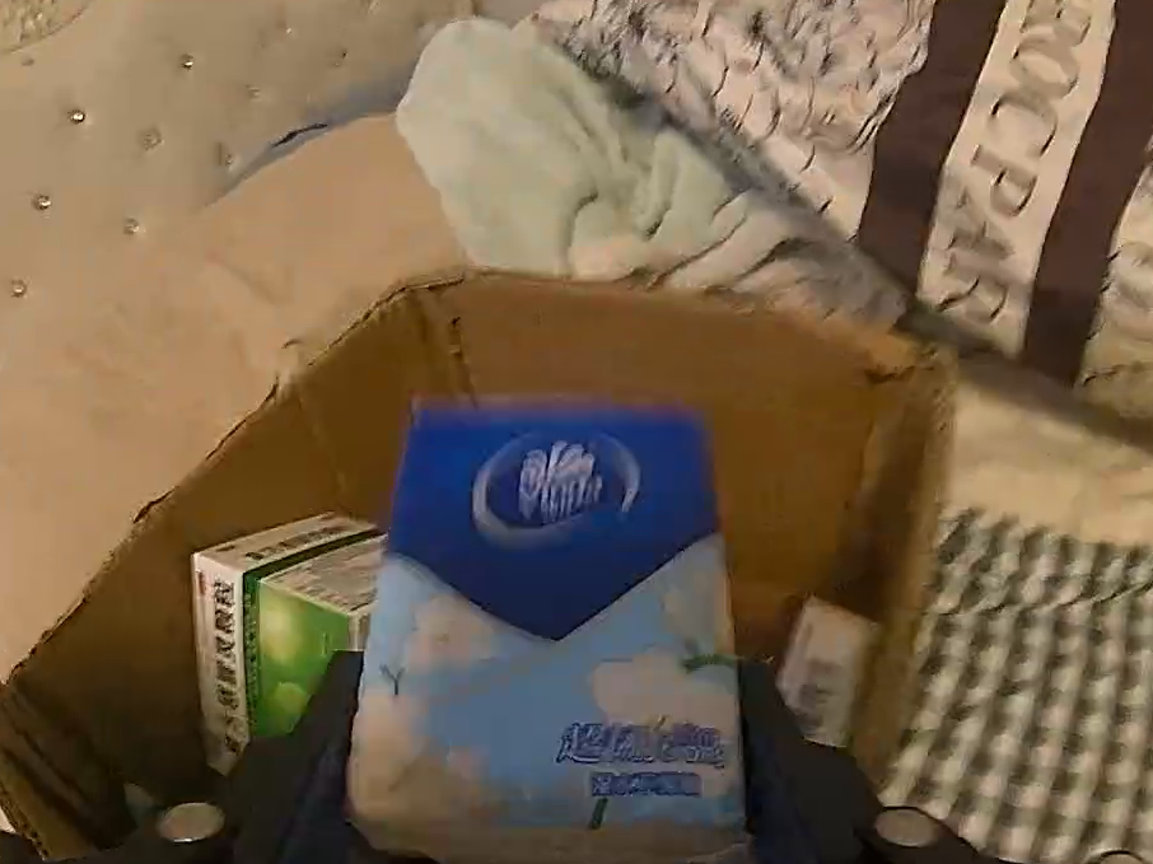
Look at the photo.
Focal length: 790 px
(1) Tell me the width of the tissue pack at pixel (547, 681) in the real world.
[1] 0.5 centimeters
[2] 2.4 centimeters
[3] 4.9 centimeters
[4] 1.1 centimeters
Solution: 3
(2) Along the viewing direction, how far away is the tissue pack at pixel (547, 681)?
[1] 5.4 centimeters
[2] 2.9 centimeters
[3] 9.9 centimeters
Solution: 3
(3) Estimate depth: the box at pixel (822, 416).
[1] 27.6 centimeters
[2] 14.2 centimeters
Solution: 1
(4) Please determine how far apart the tissue pack at pixel (547, 681) and the box at pixel (822, 416) are.
[1] 11.3 centimeters
[2] 20.8 centimeters
Solution: 2
